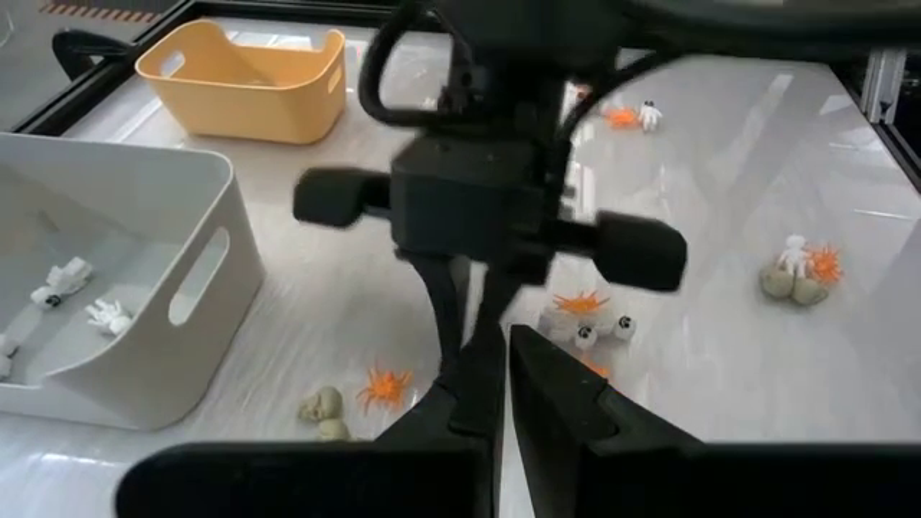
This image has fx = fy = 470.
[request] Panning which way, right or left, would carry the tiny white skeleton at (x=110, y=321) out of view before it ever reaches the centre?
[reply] Right.
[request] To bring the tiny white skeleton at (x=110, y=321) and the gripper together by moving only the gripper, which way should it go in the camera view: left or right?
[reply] Left.
